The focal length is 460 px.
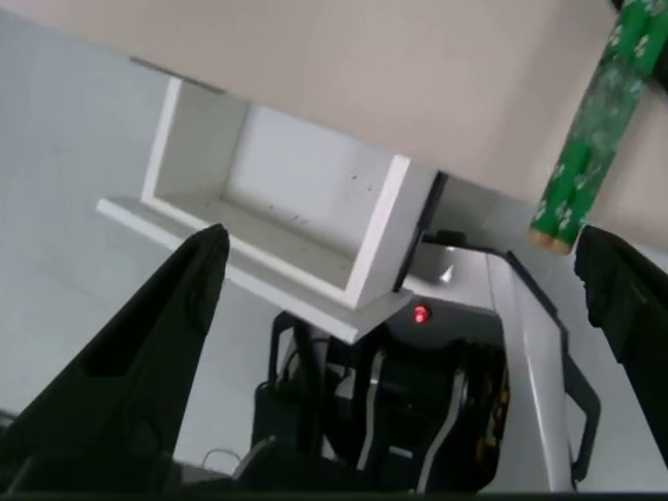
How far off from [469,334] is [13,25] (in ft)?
4.86

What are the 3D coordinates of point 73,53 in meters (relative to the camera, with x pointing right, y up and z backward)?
(-0.683, 0.519, -1.251)

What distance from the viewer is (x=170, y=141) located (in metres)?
0.58

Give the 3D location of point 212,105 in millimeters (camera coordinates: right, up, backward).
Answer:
(-158, 190, -608)

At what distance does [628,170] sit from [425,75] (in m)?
0.07

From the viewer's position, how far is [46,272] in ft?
5.20

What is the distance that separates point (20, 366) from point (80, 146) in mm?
986

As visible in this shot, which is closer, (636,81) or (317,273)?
(636,81)

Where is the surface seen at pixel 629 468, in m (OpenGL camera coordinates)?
(0.586, -0.433, -0.847)

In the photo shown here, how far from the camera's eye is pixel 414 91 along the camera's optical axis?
16.3cm

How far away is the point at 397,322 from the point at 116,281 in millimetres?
1026

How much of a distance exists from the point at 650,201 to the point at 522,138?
1.76 inches

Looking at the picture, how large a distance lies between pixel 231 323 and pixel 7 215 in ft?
3.01

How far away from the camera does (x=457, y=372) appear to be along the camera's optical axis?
0.78 metres

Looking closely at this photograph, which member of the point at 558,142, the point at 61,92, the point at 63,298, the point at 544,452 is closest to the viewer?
the point at 558,142

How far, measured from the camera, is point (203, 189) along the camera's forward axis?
0.68 metres

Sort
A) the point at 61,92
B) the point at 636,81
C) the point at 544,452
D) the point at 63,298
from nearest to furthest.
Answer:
the point at 636,81 → the point at 544,452 → the point at 61,92 → the point at 63,298

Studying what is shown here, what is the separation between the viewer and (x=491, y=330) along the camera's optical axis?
0.71m

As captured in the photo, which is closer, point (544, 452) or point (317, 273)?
point (317, 273)

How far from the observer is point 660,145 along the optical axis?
13.2 cm

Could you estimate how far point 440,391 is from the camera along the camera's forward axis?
0.79m

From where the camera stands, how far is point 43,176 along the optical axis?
144.8 centimetres
